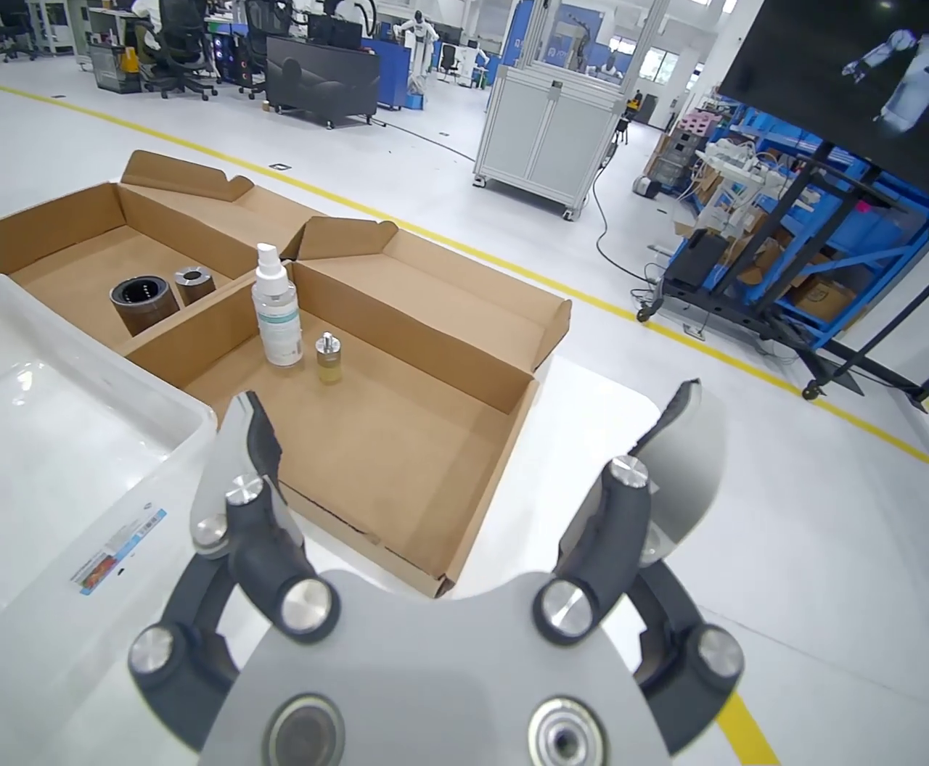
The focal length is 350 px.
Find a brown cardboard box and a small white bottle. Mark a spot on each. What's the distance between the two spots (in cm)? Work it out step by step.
Brown cardboard box: pixel (169, 216), depth ≈ 45.4 cm
Small white bottle: pixel (272, 291), depth ≈ 32.1 cm
Gap across the image ≈ 25.2 cm
Depth gap = 45.4 - 32.1 = 13.3 cm
Total distance = √(gap across the image² + depth gap²) = √(25.2² + 13.3²) = 28.5 cm
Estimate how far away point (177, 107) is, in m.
2.993
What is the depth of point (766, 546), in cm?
98.5
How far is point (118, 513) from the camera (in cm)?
18.9
